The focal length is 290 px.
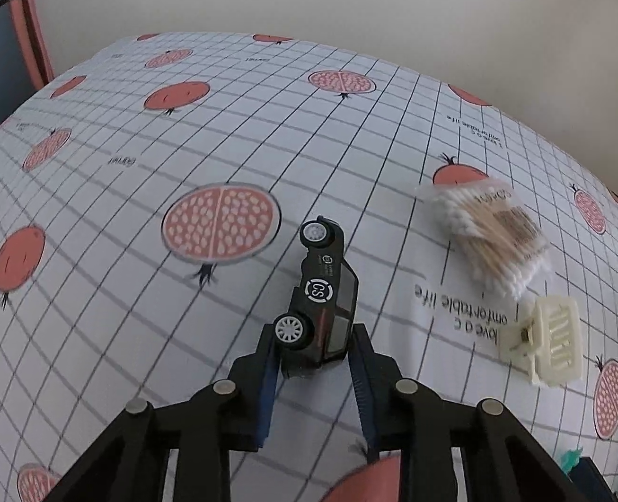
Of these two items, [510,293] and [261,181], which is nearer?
[510,293]

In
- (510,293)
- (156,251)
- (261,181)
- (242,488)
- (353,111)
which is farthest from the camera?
(353,111)

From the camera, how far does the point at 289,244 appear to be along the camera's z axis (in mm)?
160

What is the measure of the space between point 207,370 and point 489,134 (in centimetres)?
32.9

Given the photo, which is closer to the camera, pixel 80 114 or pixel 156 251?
pixel 156 251

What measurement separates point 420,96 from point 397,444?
32.5 cm

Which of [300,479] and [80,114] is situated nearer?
[300,479]

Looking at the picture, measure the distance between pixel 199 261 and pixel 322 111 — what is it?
16.9cm

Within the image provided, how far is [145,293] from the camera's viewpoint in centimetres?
13.7

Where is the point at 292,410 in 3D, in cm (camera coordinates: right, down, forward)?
(-0.7, 7.0, 11.4)

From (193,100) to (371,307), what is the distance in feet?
0.814

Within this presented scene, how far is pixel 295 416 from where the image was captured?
0.370ft

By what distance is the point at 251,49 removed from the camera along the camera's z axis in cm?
31.9

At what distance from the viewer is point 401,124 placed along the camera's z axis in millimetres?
236

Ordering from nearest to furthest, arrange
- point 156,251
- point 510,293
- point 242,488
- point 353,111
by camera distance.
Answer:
point 242,488, point 510,293, point 156,251, point 353,111

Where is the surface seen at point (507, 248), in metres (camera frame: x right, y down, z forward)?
(0.111, -0.002, 0.135)

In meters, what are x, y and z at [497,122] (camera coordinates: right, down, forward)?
(0.227, -0.158, 0.273)

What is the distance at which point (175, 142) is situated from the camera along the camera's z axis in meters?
0.203

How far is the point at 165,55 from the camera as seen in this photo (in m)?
0.321

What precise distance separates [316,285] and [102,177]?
0.194 metres

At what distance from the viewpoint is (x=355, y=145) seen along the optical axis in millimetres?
211

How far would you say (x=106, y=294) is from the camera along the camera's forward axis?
0.134 m

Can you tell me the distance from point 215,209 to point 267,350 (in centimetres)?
10.5
